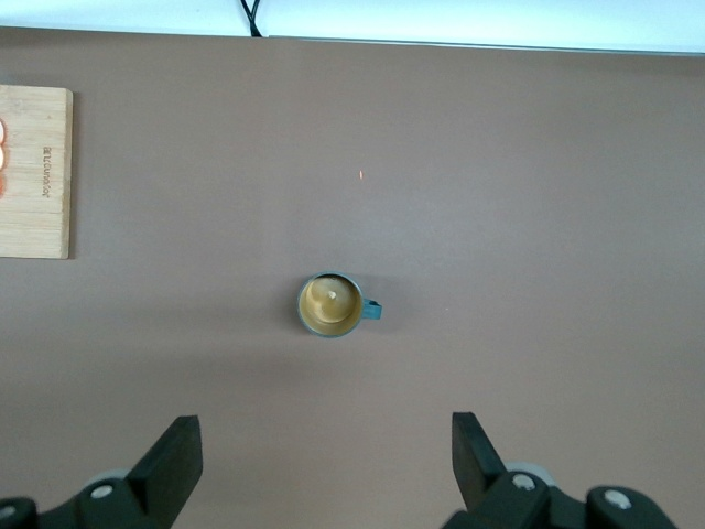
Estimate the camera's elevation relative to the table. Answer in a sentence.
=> The camera is at 24.3 inches.
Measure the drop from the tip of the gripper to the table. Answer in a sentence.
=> The tips are 17.9 inches up.
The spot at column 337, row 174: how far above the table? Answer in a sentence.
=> Its height is 0.0 inches.
